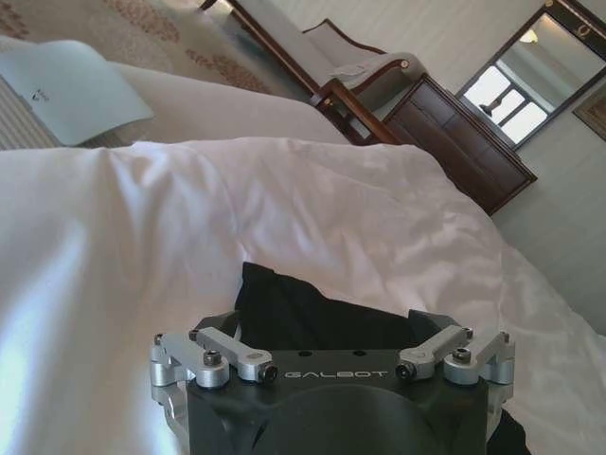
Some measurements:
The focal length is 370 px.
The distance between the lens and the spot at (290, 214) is 0.415 m.
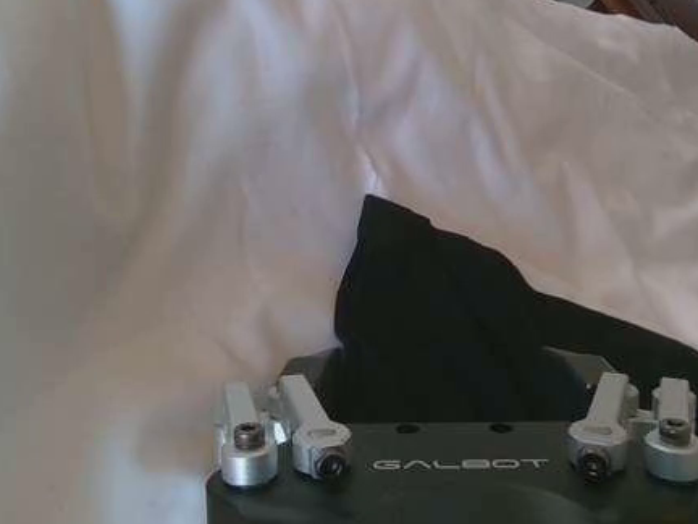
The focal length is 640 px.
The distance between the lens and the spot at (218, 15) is 0.221 m.
